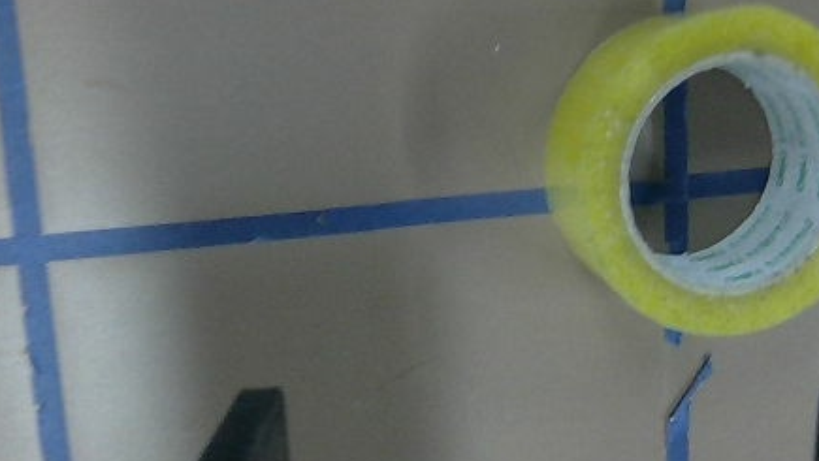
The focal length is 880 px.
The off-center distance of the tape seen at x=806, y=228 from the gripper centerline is 10.0 cm right.
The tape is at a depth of 31.8 cm.
